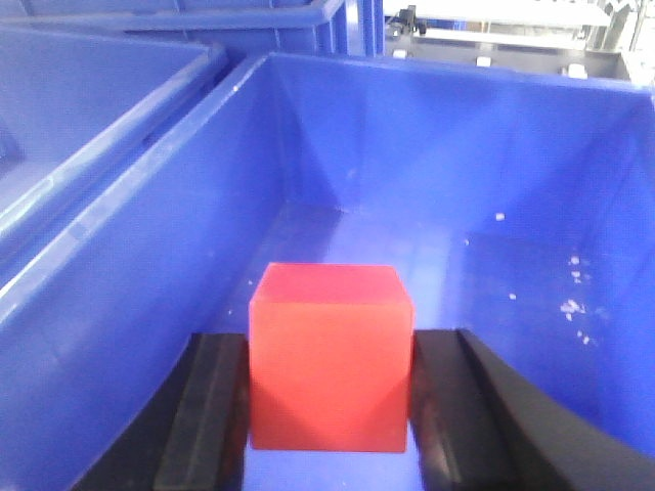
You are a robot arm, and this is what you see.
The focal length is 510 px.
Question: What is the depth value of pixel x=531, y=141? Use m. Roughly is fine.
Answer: ~0.44 m

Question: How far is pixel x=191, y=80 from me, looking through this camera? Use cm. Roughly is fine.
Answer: ~43 cm

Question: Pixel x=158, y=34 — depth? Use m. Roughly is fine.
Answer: ~0.51 m

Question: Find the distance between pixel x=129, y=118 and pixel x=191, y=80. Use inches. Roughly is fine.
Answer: ~3 in

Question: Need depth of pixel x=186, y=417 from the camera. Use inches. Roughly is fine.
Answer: ~3 in

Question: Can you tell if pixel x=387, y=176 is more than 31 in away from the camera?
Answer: No

